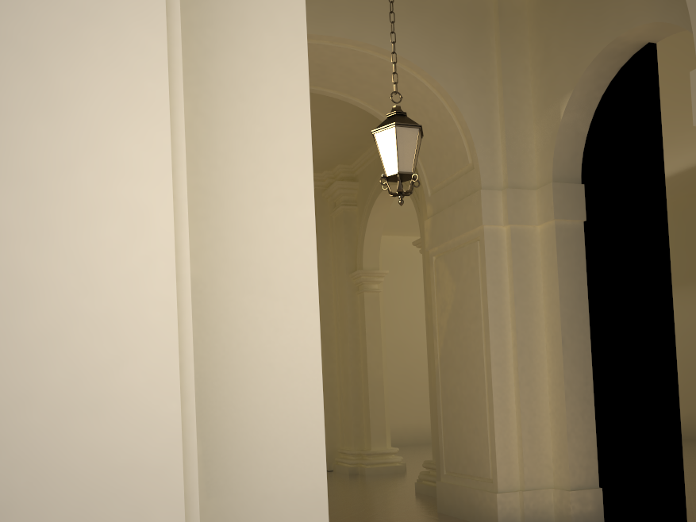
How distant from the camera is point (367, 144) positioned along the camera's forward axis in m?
14.3

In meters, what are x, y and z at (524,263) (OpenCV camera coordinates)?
(2.10, 0.05, 8.42)

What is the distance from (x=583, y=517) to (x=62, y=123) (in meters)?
7.34

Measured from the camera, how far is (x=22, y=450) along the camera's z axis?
192cm

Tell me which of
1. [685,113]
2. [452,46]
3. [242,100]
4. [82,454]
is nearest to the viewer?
[82,454]

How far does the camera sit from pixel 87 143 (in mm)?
2171

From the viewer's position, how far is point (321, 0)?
825cm

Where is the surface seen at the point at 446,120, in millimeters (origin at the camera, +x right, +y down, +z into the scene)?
(1200, -1681, 8920)

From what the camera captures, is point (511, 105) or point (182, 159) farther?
point (511, 105)

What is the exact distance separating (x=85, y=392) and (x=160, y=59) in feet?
3.52

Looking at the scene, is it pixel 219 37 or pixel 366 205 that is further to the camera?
pixel 366 205

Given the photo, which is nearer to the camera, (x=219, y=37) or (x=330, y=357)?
(x=219, y=37)

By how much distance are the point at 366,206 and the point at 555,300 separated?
6.95 m

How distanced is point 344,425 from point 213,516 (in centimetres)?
1269

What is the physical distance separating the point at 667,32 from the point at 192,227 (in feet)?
21.3

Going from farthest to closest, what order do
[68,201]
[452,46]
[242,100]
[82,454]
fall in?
[452,46]
[242,100]
[68,201]
[82,454]

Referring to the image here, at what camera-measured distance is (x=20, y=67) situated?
2149 mm

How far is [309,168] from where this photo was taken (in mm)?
2850

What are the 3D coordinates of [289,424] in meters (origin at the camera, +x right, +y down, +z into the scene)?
(-0.23, 0.63, 2.61)

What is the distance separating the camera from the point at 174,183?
7.47 feet

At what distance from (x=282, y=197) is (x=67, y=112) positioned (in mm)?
877

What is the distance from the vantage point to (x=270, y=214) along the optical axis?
2.75m

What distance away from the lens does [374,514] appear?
29.8ft
